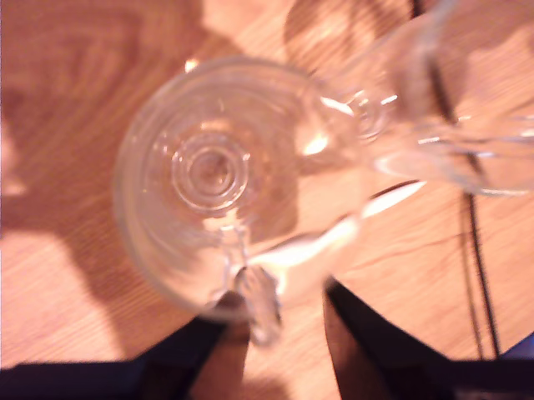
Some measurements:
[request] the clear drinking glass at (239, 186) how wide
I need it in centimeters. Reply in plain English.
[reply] The physical width of the clear drinking glass at (239, 186) comes out to 13.9 cm.
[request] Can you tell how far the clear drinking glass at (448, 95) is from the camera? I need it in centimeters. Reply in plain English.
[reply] Along the camera's viewing axis, the clear drinking glass at (448, 95) is 23.0 cm out.
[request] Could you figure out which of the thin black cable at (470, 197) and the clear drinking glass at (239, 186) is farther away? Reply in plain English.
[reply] Ranking the thin black cable at (470, 197) and the clear drinking glass at (239, 186) by depth, the farther comes out as the thin black cable.
